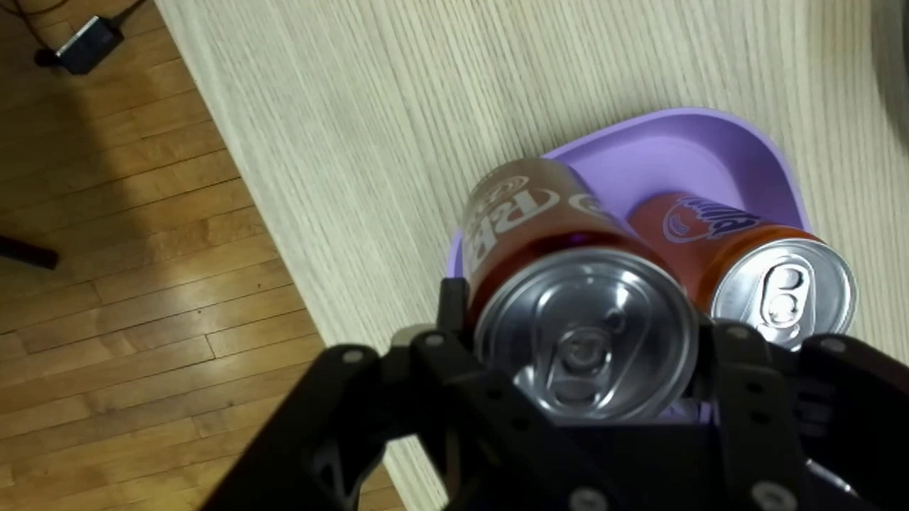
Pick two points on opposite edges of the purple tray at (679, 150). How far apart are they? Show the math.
Real size ~ 12.2 cm
Edge pixels: (545, 154), (790, 172)
Size in pixels = sqrt((790 - 545)**2 + (172 - 154)**2) = 246 px
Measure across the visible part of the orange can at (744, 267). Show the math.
Real size ~ 11.3 cm
Edge pixels: (628, 218), (853, 314)
Size in pixels = sqrt((853 - 628)**2 + (314 - 218)**2) = 245 px
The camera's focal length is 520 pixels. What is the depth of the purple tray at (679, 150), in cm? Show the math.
Depth = focal length * real size / size in pixels = 520 * 12.2 / 246 = 25.8 cm
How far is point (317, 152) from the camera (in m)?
0.288
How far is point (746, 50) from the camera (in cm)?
27.1
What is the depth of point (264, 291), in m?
1.076
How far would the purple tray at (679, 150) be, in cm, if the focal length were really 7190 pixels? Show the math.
Depth = focal length * real size / size in pixels = 7190 * 12.2 / 246 = 356.6 cm
